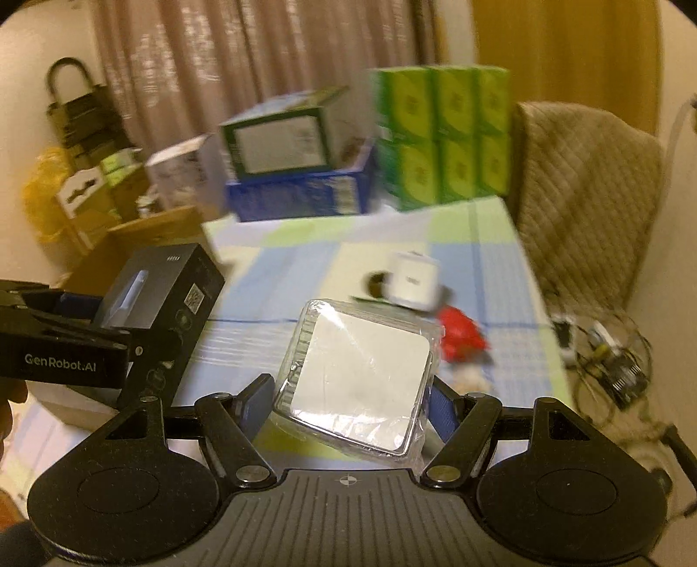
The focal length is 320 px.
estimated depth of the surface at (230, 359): 39.4 cm
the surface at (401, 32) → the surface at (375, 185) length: 95.7 cm
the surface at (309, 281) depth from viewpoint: 48.1 cm
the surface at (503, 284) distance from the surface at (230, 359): 37.9 cm
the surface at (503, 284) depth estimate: 41.6 cm
